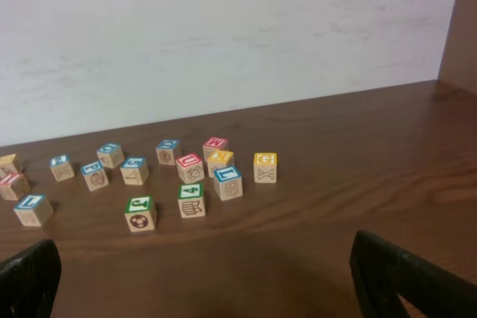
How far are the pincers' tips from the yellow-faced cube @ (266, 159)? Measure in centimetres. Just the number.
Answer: 30.9
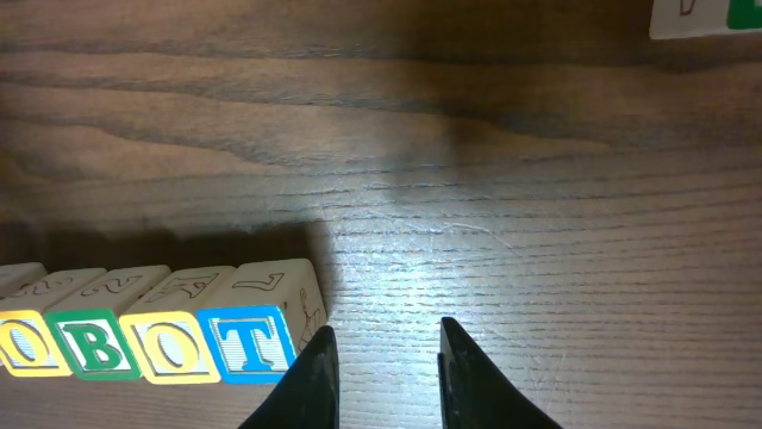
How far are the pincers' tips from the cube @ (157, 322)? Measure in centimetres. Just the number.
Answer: 7.8
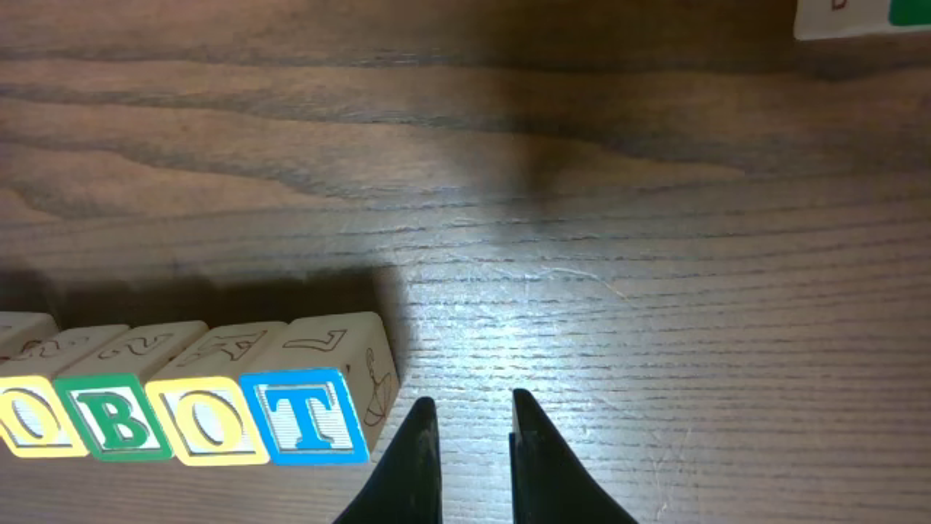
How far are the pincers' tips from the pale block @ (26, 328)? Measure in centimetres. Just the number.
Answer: 15.9
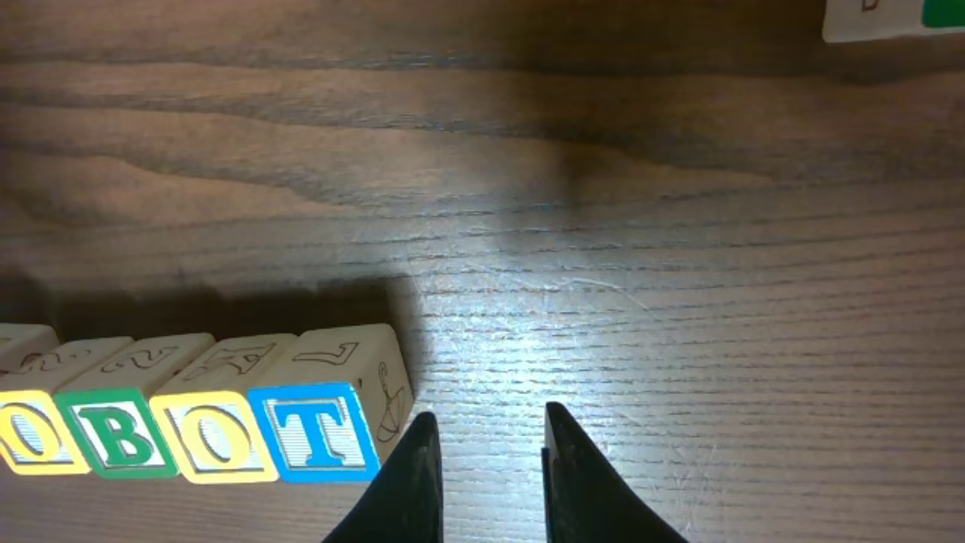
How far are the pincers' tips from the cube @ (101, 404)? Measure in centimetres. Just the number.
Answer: 10.8
